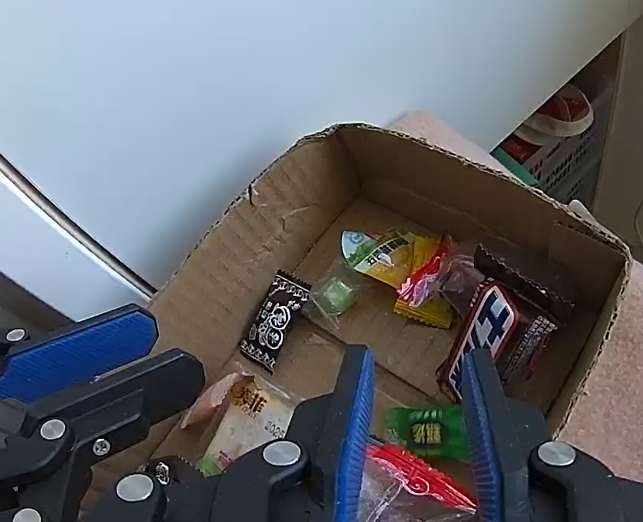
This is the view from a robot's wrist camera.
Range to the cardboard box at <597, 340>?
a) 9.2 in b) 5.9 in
b) 5.9 in

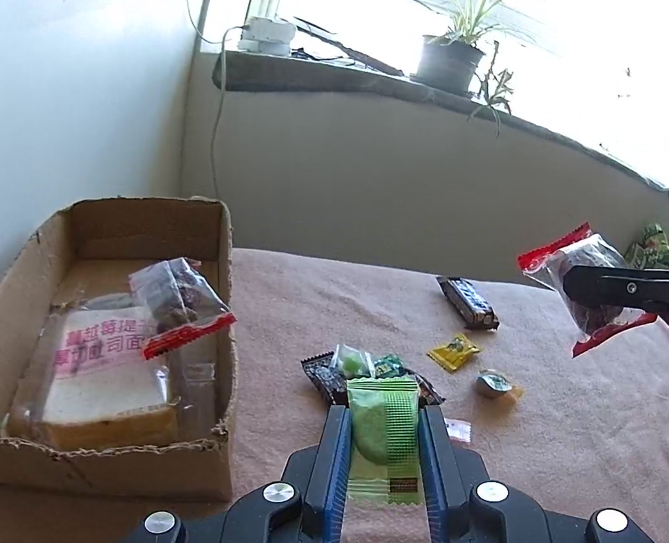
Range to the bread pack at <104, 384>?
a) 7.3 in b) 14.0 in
a) 7.3 in

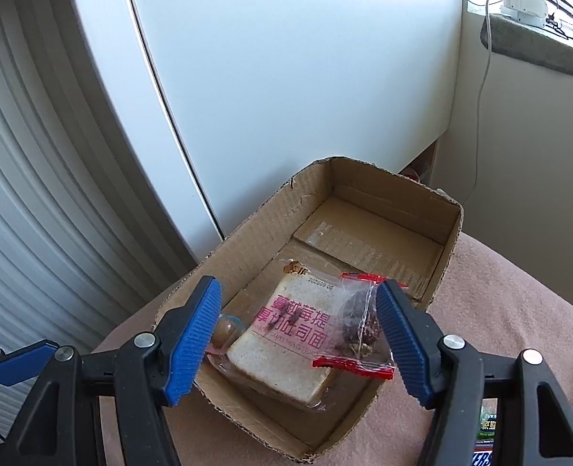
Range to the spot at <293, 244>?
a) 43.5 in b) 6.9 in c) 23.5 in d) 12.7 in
d) 12.7 in

